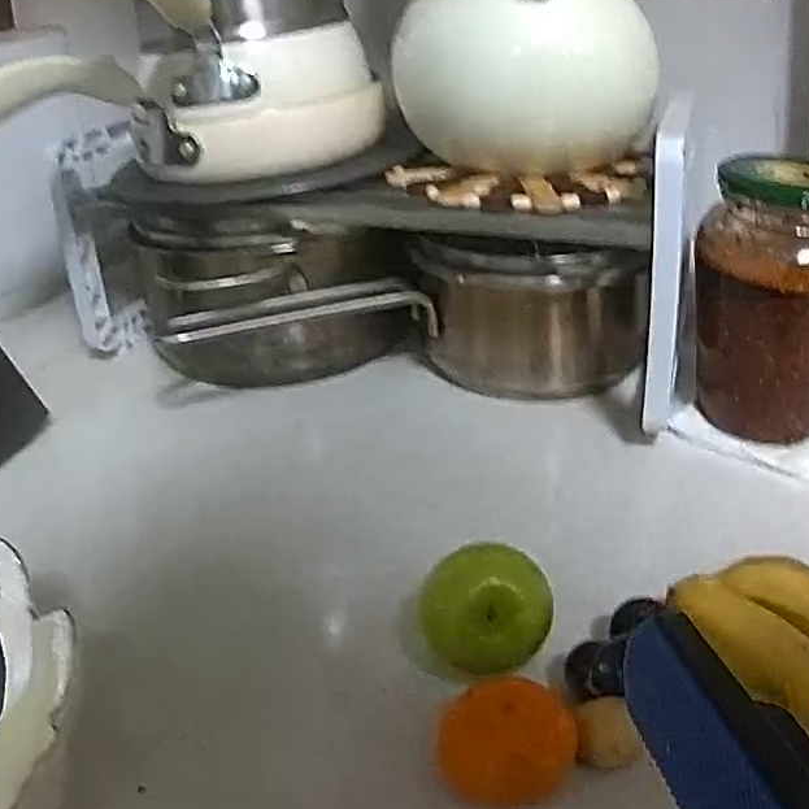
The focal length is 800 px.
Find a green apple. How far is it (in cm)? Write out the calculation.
Location: (486, 607)
Edge pixels: (418, 609), (552, 609)
Span in pixels = 552 - 418 = 134 px
Physical span ≈ 4.9 cm
Depth = focal length × physical span / span in pixels = 800 × 4.9 / 134 = 29.3 cm
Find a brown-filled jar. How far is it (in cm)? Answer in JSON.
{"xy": [781, 261], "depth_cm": 33.8}
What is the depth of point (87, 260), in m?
0.54
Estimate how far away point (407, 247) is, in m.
0.48
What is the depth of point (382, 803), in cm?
24.6
